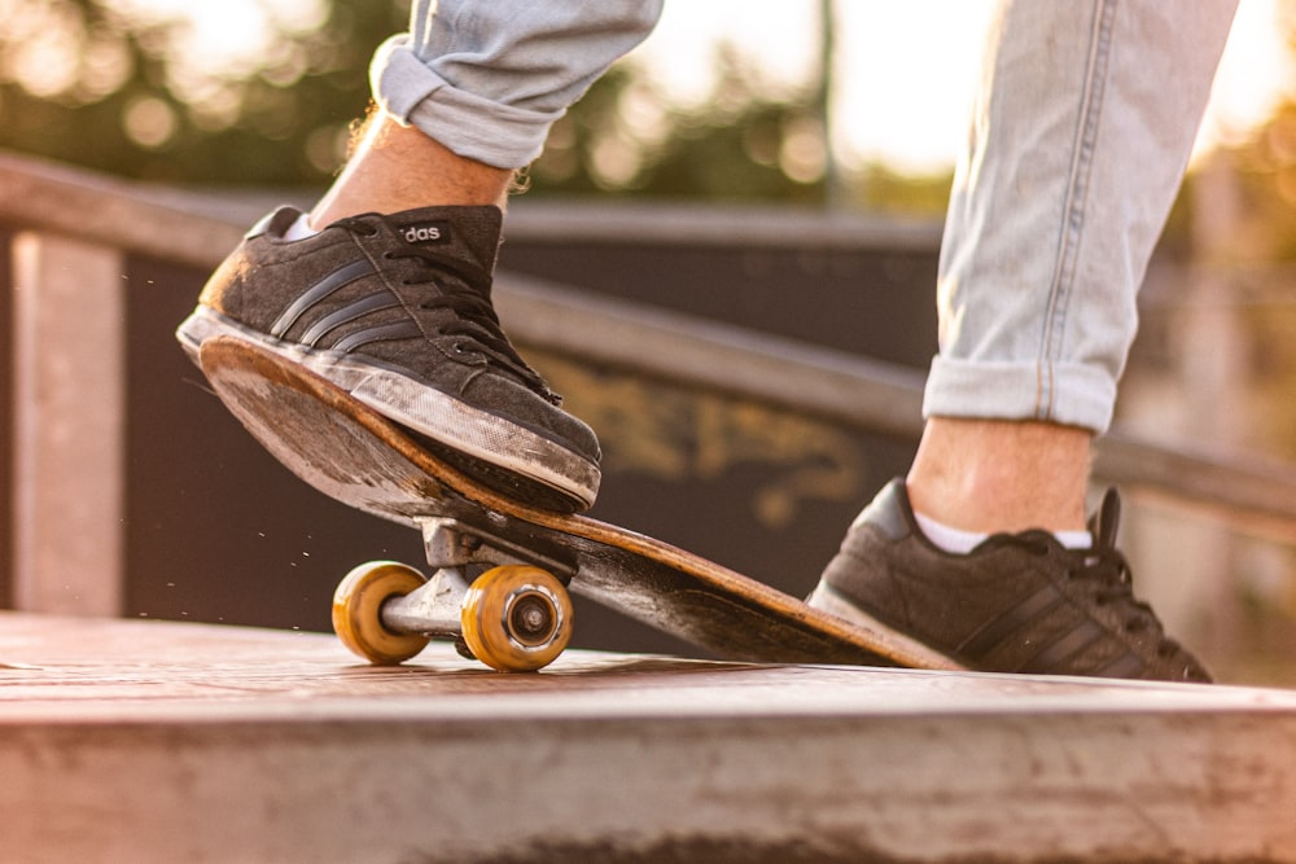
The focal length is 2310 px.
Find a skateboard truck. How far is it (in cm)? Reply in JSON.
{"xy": [460, 602], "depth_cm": 150.4}
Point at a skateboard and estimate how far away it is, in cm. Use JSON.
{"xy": [506, 549], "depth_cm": 153.5}
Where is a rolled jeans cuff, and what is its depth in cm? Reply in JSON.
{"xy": [1021, 393], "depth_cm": 159.8}
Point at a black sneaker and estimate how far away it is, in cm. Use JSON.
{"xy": [406, 340], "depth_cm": 149.9}
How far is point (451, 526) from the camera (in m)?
1.534
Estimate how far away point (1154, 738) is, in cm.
113.9
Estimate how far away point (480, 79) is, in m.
1.544
